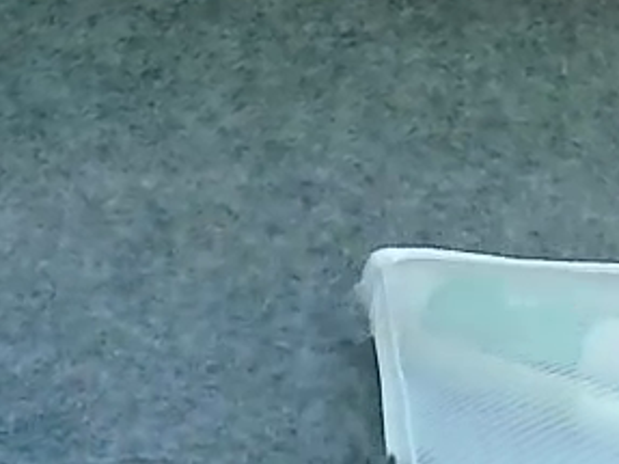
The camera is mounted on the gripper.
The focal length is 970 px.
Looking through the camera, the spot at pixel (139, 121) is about 35.6 cm away.
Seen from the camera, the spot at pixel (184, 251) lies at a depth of 32.6 cm.
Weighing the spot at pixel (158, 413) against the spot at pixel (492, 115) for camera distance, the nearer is the spot at pixel (158, 413).
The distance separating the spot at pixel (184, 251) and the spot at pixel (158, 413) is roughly 5.7 cm.
